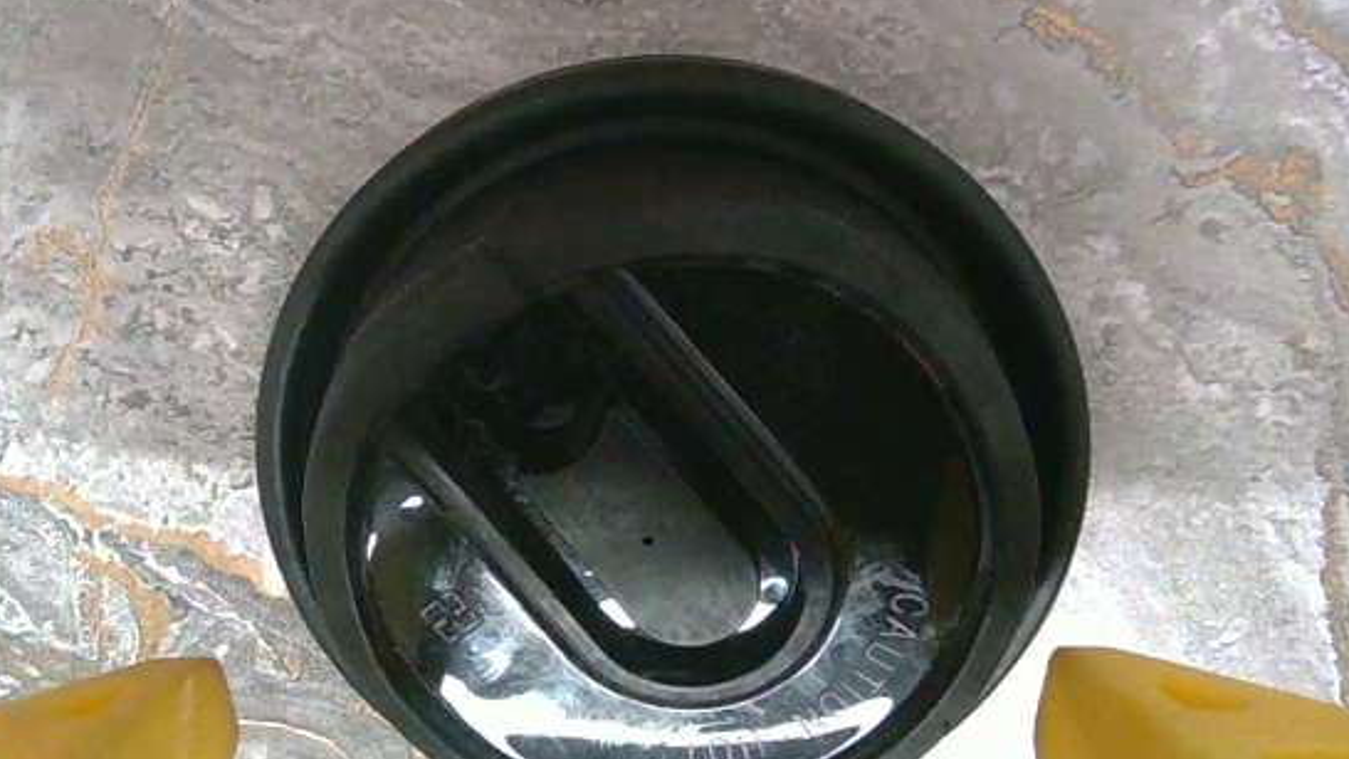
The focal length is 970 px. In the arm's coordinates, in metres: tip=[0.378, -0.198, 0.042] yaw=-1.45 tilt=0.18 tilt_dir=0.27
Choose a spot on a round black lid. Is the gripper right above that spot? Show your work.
Round black lid: at (678, 443)
Where the gripper would land: (631, 651)
Error right in the picture ≈ 0.004 m
Error up in the picture ≈ 0.025 m
Picture right, in the arm's axes = (cos(yaw), sin(yaw)) = (cos(-1.45), sin(-1.45)) = (0.121, -0.993)
Picture up, in the arm's axes = (-sin(yaw), cos(yaw)) = (0.993, 0.121)
Move = error right * picture right + error up * picture up = 0.004 * (0.121, -0.993) + 0.025 * (0.993, 0.121) = (0.025, -0.001) m
New position = tip + move = (0.378, -0.198) + (0.025, -0.001) = (0.403, -0.199) m
Distance to move = sqrt(0.025^2 + (-0.001)^2) = 0.025 m
Lined up (within 0.02 m)? 0.025 >= 0.02, so no
